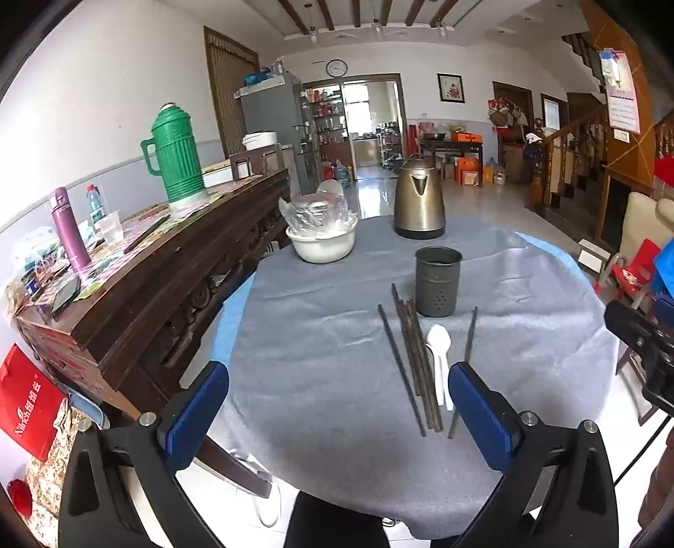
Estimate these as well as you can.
what is distance of the spot at <397, 411> to the camera
Reply in plain English. Answer: The spot at <397, 411> sits about 29.4 cm away.
what is distance of the spot at <307, 334> to the camera
Reply in plain English. Answer: The spot at <307, 334> sits about 43.6 cm away.
what is distance of the spot at <298, 269> to the camera
Reply in plain English. Answer: The spot at <298, 269> sits about 63.1 cm away.
what is distance of the spot at <251, 405> to the camera
Reply in plain English. Answer: The spot at <251, 405> sits about 32.6 cm away.
what is distance of the spot at <231, 365> to the camera
Reply in plain English. Answer: The spot at <231, 365> sits about 39.1 cm away.
what is distance of the spot at <287, 95> to the camera
Reply in plain English. Answer: The spot at <287, 95> sits about 226.3 cm away.
